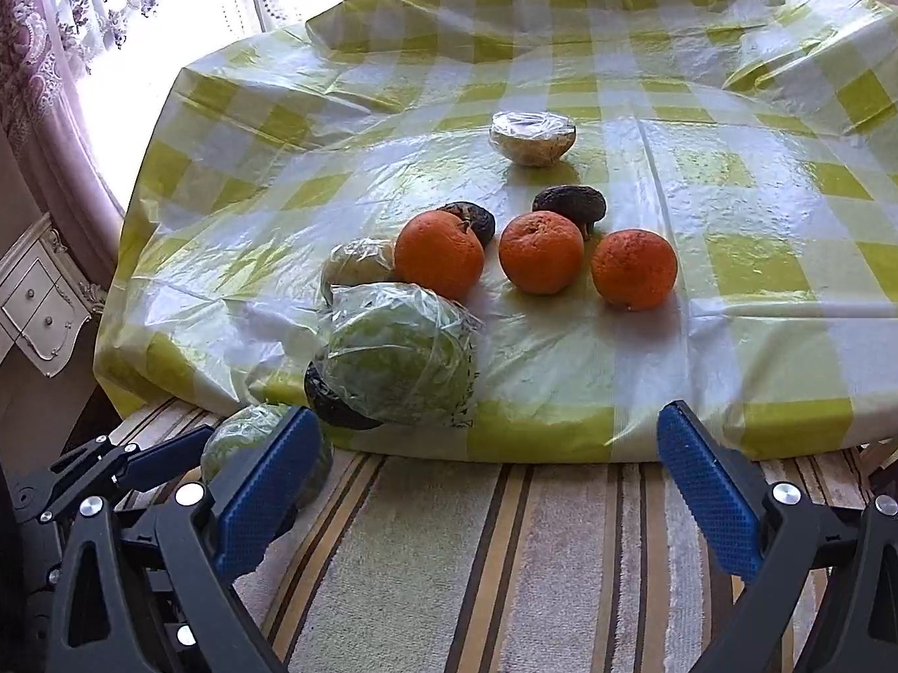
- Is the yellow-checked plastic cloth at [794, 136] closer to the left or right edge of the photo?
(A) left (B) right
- B
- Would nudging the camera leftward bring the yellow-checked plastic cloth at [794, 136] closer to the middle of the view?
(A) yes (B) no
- B
